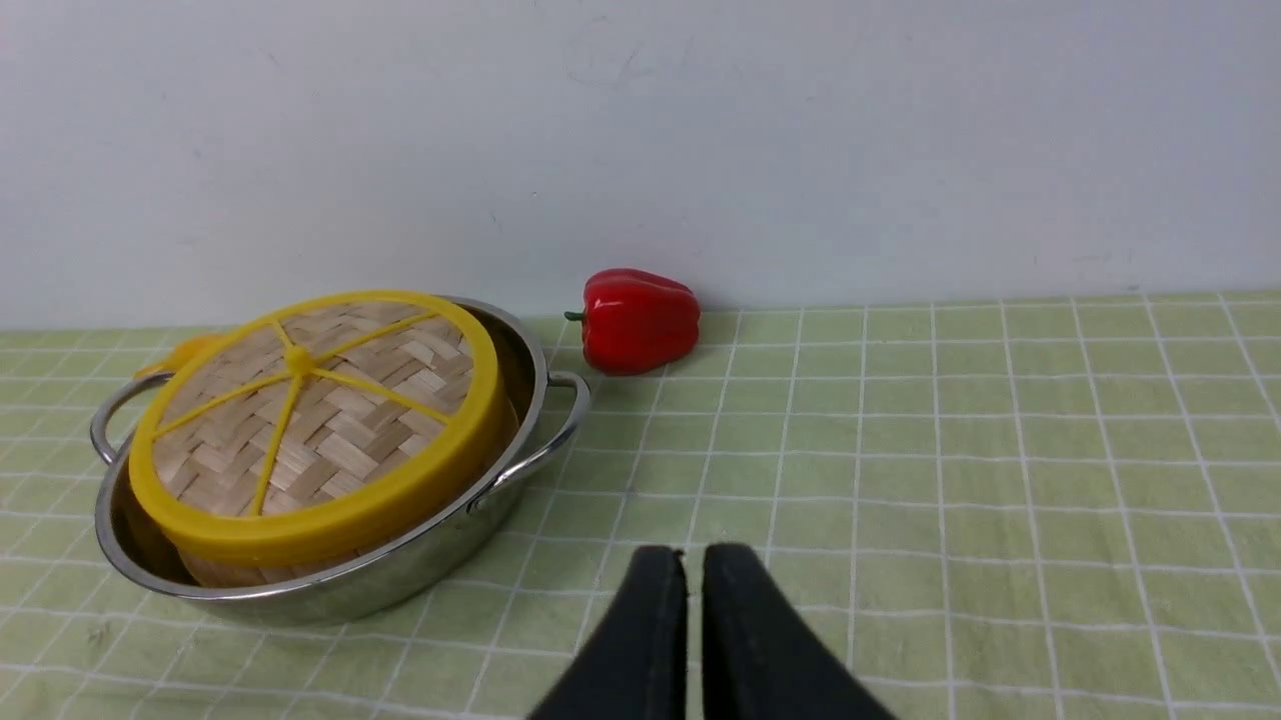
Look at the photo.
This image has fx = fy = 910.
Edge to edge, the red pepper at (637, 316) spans 8.9 cm.
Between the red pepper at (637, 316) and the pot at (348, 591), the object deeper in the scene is the red pepper.
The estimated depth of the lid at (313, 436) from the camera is 52.5 cm.
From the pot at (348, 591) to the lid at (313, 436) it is 9.4 cm.
